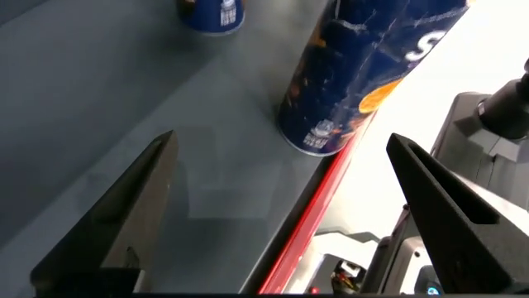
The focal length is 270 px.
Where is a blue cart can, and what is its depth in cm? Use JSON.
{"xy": [375, 36], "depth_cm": 12.0}
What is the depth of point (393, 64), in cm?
13.0
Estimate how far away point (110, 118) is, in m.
0.207
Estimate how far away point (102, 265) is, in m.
0.065
